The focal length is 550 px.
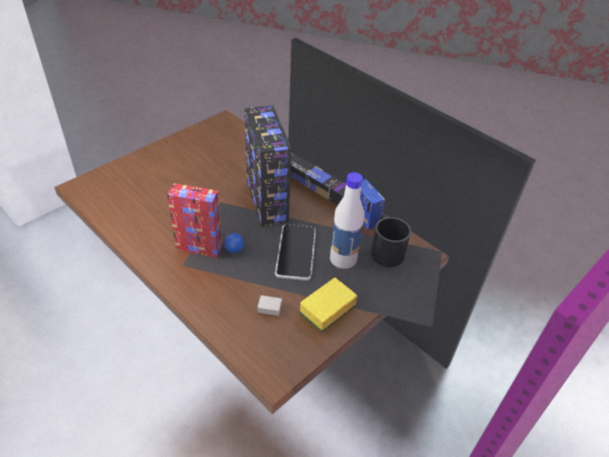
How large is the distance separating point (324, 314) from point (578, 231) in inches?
71.52

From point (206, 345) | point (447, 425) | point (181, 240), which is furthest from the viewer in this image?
point (447, 425)

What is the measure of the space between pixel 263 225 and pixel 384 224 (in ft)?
0.918

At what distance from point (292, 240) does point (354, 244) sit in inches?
6.27

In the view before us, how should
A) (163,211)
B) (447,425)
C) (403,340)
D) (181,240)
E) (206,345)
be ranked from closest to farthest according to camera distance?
(206,345) < (181,240) < (163,211) < (447,425) < (403,340)

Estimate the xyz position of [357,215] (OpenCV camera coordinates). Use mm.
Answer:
(106, -27, 1114)

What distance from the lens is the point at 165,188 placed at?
4.521 ft

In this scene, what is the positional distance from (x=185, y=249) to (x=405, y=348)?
3.446 feet

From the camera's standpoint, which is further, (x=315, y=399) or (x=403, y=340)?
(x=403, y=340)

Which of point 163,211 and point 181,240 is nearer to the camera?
point 181,240

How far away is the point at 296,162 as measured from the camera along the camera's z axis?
4.642 feet

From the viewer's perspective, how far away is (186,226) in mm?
1168

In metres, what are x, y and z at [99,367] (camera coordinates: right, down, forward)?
(-0.690, 0.467, 1.866)

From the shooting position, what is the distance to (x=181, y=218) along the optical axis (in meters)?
1.156

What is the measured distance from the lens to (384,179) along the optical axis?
66.81 inches

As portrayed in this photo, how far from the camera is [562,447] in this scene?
1.740 meters

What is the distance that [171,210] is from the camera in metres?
1.144

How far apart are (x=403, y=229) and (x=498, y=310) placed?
108.5 cm

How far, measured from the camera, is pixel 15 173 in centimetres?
218.0

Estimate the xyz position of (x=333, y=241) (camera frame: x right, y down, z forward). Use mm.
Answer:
(61, 27, 1184)

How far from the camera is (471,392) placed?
1.863 meters

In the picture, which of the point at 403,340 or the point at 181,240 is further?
the point at 403,340

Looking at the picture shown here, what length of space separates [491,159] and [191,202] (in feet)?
2.458
